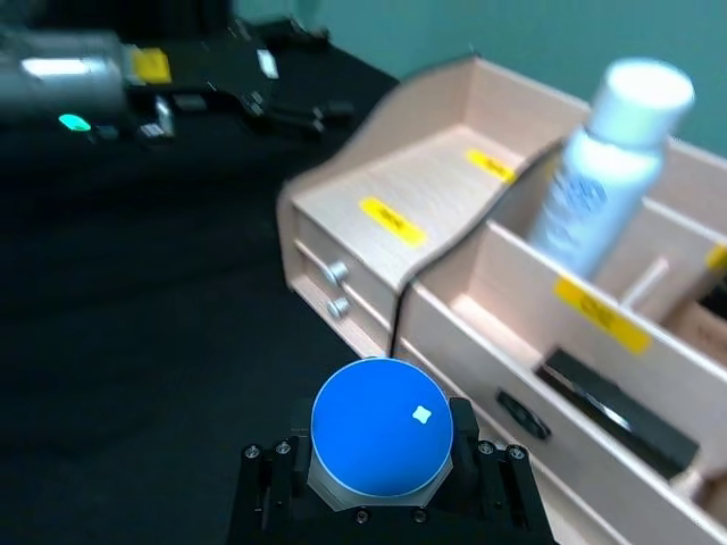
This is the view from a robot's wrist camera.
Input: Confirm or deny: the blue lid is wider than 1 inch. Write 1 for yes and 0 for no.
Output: 1
